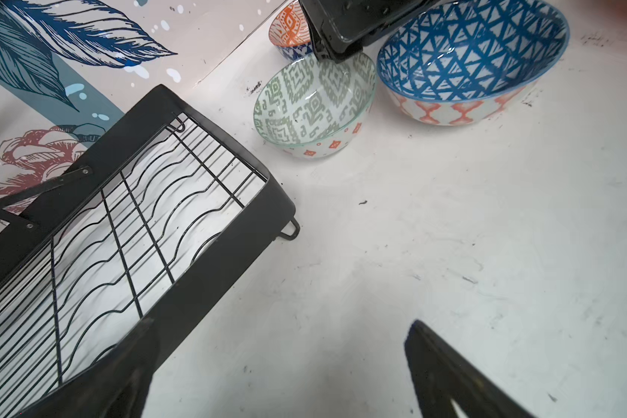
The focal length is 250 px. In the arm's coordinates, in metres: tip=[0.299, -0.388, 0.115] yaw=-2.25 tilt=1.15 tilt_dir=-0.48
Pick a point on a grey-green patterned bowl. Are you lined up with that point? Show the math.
Grey-green patterned bowl: pixel (314, 102)
Where the gripper would land if it went straight down: (336, 358)
Gap right in the picture ≈ 0.012 m (measured parallel to the ground, though from here the point appears left of the landing spot)
Gap up in the picture ≈ 0.233 m
Picture right, in the arm's axes = (cos(yaw), sin(yaw)) = (cos(-2.25), sin(-2.25)) = (-0.628, -0.778)
Picture up, in the arm's axes = (-sin(yaw), cos(yaw)) = (0.778, -0.628)
Move = gap right * picture right + gap up * picture up = 0.012 * (-0.628, -0.778) + 0.233 * (0.778, -0.628) = (0.174, -0.156) m
New position = tip + move = (0.299, -0.388) + (0.174, -0.156) = (0.473, -0.544) m
Distance to move = sqrt(0.174^2 + (-0.156)^2) = 0.234 m
Lined up (within 0.02 m)? 0.234 >= 0.02, so no
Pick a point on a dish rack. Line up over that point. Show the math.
Dish rack: pixel (52, 328)
Where the gripper would land if it went straight down: (336, 358)
Gap right in the picture ≈ -0.290 m
Gap up in the picture ≈ 0.033 m
Picture right, in the arm's axes = (cos(yaw), sin(yaw)) = (cos(-2.25), sin(-2.25)) = (-0.628, -0.778)
Picture up, in the arm's axes = (-sin(yaw), cos(yaw)) = (0.778, -0.628)
Move = gap right * picture right + gap up * picture up = -0.290 * (-0.628, -0.778) + 0.033 * (0.778, -0.628) = (0.208, 0.205) m
New position = tip + move = (0.299, -0.388) + (0.208, 0.205) = (0.507, -0.183) m
Distance to move = sqrt(0.208^2 + 0.205^2) = 0.292 m
Lined up before the move (within 0.02 m)? 0.292 >= 0.02, so no
